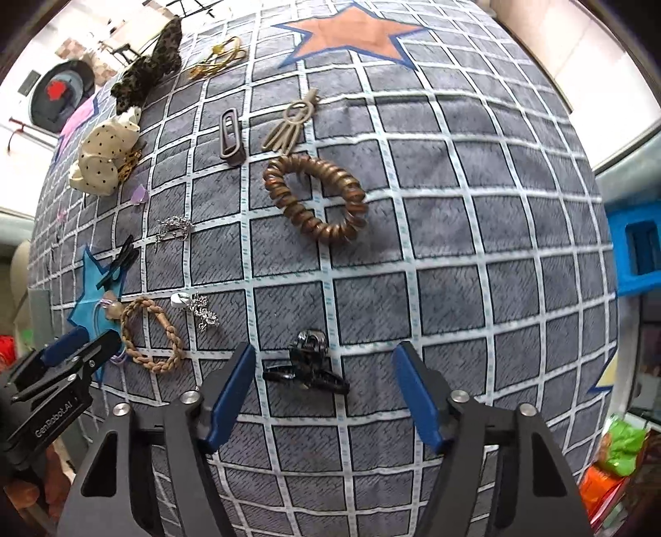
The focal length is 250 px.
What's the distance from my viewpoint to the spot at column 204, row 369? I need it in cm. Somewhere near 13.6 cm.
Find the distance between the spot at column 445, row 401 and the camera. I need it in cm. It's 7.0 cm away.
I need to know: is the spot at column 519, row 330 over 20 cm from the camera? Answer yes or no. no
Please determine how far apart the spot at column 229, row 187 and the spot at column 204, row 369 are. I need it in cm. They're about 11.3 cm apart.
